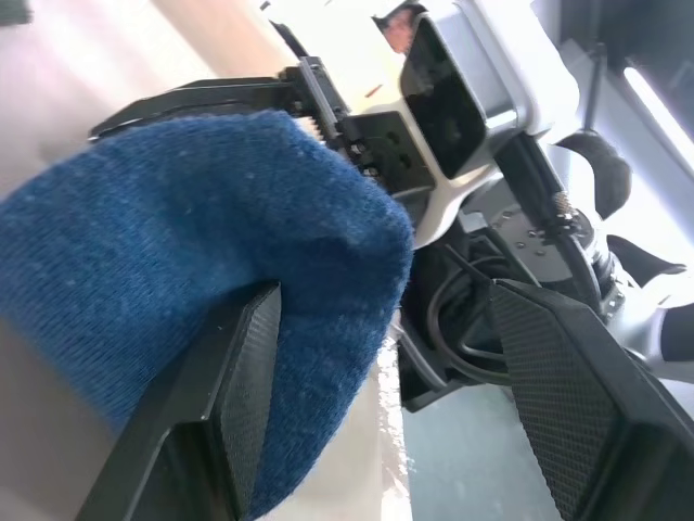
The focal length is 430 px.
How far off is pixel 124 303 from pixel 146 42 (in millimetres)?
214

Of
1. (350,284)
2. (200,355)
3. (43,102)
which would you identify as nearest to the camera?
(200,355)

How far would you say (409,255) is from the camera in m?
0.100

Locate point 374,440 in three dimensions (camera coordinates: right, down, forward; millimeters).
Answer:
(14, 83, 200)

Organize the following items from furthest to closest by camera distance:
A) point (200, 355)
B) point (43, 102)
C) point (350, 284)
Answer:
point (43, 102), point (350, 284), point (200, 355)

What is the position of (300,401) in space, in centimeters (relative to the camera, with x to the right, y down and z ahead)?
(-1.0, 3.2, 9.9)

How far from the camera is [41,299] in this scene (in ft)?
0.237

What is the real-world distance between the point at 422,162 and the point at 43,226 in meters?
0.112

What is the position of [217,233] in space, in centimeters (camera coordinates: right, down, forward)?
(-2.7, -0.6, 9.0)

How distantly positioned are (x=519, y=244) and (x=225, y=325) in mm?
182

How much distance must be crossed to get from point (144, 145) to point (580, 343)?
85 mm

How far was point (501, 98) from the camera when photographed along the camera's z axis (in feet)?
0.350

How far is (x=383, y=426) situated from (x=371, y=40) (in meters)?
0.246

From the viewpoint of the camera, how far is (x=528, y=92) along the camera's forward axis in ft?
0.345

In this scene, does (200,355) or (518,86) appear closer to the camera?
(200,355)

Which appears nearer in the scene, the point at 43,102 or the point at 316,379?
the point at 316,379

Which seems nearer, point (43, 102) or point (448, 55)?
point (448, 55)

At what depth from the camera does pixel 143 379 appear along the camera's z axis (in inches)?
3.30

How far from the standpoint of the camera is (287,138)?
0.087m

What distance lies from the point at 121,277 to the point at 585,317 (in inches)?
3.26

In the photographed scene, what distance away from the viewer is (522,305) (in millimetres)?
90

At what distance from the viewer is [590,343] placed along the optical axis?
6.7 cm

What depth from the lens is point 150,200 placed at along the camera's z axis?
0.082m
